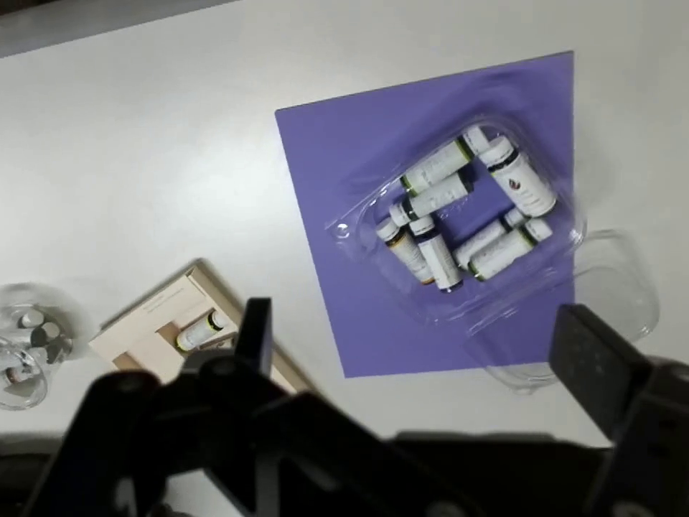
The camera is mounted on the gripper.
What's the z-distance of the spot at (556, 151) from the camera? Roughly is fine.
About 487 mm

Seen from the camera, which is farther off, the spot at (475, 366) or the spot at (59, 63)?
The spot at (475, 366)

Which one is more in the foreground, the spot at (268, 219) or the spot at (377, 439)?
The spot at (377, 439)

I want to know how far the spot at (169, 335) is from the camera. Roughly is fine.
About 631 mm

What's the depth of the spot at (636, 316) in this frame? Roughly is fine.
About 559 mm

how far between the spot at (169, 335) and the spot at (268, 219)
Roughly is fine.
About 205 mm

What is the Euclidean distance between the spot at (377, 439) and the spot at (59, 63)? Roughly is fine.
About 538 mm

